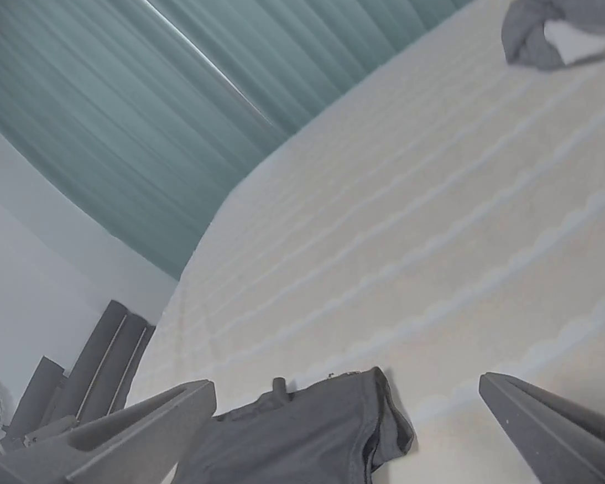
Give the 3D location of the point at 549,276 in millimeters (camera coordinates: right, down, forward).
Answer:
(180, 26, 164)

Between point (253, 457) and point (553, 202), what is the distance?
0.368m

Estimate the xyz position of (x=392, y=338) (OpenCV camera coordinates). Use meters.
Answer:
(0.080, 0.088, 0.243)

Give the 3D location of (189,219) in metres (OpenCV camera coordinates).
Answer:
(-0.840, -0.162, 2.091)

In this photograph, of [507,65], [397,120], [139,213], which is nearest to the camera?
[507,65]

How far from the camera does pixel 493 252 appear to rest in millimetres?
215

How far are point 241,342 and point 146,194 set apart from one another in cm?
192.1

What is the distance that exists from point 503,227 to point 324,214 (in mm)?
318

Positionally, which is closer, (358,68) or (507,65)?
(507,65)

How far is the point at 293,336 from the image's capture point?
13.70 inches

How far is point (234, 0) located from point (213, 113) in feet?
2.082

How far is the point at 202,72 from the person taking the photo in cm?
143.2

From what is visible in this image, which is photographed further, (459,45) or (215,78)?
(215,78)

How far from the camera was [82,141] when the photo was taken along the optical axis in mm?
1718

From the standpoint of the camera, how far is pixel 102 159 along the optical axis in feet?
5.896

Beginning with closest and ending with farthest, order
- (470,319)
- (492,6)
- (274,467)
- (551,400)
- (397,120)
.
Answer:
(551,400)
(470,319)
(274,467)
(397,120)
(492,6)

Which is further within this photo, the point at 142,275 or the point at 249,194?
the point at 142,275

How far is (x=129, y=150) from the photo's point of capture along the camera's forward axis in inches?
69.05

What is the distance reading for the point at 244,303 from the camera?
50.2 cm

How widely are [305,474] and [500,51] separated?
72.1 centimetres

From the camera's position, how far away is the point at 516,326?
16.4cm

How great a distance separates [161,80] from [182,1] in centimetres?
45.5

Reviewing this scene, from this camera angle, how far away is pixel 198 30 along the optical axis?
1.285m
